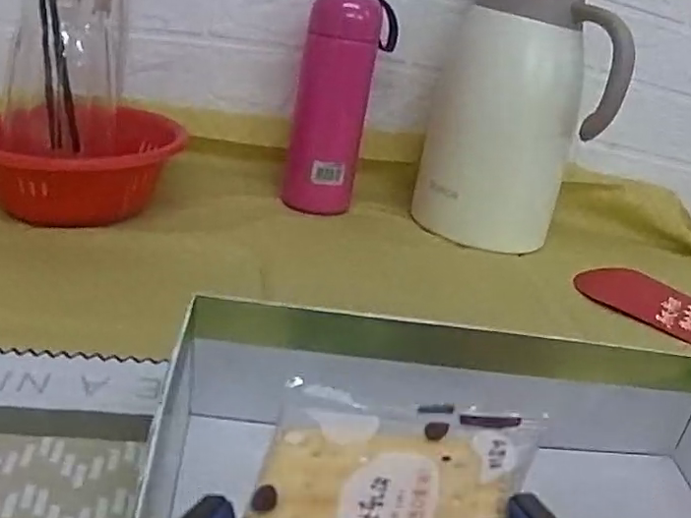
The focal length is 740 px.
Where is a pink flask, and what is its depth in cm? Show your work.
Position in the image: (331, 102)
Edge pixels: (295, 94), (367, 109)
Apparent span = √((367 - 295)² + (109 - 94)²) = 74 px
Real span ≈ 6.4 cm
Distance from the camera = focal length × real span / apparent span = 740 × 6.4 / 74 = 64.0 cm
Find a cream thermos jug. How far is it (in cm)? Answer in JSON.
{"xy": [509, 111], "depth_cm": 60.0}
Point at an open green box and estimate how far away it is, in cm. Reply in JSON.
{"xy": [672, 368], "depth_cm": 37.4}
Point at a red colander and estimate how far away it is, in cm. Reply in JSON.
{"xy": [77, 169], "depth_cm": 47.7}
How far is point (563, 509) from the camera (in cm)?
35.2
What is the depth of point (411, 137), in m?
0.70
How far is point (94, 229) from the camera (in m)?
0.52
